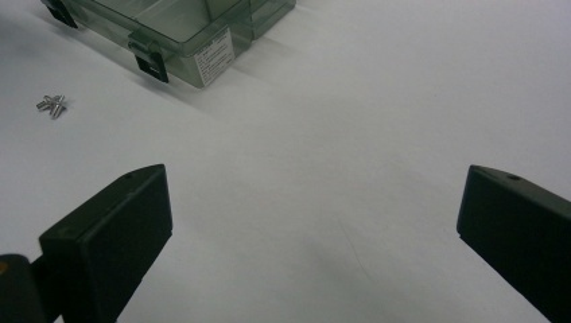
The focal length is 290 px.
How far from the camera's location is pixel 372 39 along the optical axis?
9.37 inches

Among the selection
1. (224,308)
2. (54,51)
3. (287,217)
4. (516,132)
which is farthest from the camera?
(54,51)

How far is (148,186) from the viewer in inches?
3.06

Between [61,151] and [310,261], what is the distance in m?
0.18

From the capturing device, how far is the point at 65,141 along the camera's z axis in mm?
197

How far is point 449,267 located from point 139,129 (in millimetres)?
205

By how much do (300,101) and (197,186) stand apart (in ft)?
0.30

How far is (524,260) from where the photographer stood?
0.07 m

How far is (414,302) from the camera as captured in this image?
14.1 centimetres

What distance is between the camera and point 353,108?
0.20 m

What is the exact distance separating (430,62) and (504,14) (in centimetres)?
9.5

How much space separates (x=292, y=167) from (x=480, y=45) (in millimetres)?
185

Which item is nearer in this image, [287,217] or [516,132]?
[287,217]

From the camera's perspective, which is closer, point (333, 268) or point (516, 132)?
point (333, 268)

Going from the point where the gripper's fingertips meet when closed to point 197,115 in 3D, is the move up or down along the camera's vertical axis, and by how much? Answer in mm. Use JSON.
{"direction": "up", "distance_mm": 39}

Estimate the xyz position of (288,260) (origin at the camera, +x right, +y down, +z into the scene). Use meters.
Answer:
(0.002, 0.052, 0.153)

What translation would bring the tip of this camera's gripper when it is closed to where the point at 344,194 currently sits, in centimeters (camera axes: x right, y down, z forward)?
(2.6, 1.3, 5.9)

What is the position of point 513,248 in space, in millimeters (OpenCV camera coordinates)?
(55, 21, 70)

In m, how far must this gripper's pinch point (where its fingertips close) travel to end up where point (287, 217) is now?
0.06

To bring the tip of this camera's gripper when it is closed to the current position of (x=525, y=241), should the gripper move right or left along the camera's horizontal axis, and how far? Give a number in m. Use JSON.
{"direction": "right", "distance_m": 0.047}

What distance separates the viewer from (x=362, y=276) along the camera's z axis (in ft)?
0.48

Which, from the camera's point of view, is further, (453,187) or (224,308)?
(453,187)

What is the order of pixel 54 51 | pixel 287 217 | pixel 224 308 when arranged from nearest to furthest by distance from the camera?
1. pixel 224 308
2. pixel 287 217
3. pixel 54 51

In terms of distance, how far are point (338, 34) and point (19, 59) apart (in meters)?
0.26

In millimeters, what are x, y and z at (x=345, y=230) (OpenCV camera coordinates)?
(33, 38, 160)

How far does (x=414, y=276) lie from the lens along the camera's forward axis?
147 millimetres

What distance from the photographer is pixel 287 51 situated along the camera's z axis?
0.765ft
